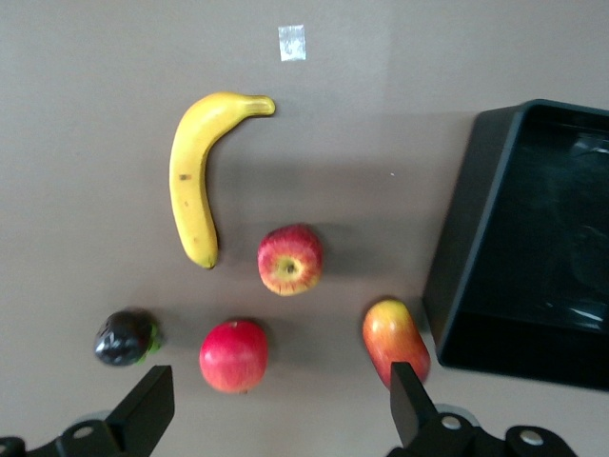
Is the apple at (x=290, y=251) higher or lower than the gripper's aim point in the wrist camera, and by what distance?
0.027 m up
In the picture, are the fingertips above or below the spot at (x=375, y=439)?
Above
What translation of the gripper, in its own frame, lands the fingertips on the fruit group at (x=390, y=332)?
0.098 m to the right, 0.064 m down and 0.223 m forward
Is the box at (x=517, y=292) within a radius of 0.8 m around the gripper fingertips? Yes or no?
Yes
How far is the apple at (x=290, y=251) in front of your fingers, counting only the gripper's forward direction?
0.196 m
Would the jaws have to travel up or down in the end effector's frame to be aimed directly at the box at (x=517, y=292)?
Down
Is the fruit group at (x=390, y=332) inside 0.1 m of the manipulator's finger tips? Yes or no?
No
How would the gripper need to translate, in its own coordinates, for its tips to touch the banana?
0.075 m to the left, 0.156 m up and 0.192 m forward
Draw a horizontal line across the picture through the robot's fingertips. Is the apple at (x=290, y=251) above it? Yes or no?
Yes
